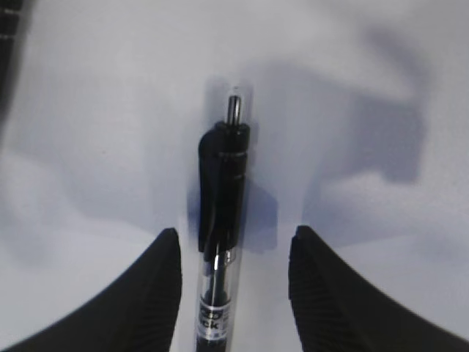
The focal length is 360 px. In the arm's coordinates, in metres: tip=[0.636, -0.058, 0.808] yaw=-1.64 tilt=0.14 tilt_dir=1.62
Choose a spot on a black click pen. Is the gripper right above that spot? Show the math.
Black click pen: pixel (223, 146)
Going straight down, the gripper lands at: (232, 237)
Error right in the image ~ -0.003 m
Error up in the image ~ 0.032 m
Image right, in the arm's axes = (cos(yaw), sin(yaw)) = (cos(-1.64), sin(-1.64)) = (-0.069, -0.998)
Image up, in the arm's axes = (-sin(yaw), cos(yaw)) = (0.998, -0.069)
Move = error right * image right + error up * image up = -0.003 * (-0.069, -0.998) + 0.032 * (0.998, -0.069) = (0.032, 0.001) m
Target = tip + move = (0.636, -0.058) + (0.032, 0.001) = (0.668, -0.057) m
Length of the move = sqrt(0.032**2 + 0.001**2) = 0.032 m
Lined up (within 0.02 m)? 0.032 >= 0.02, so no
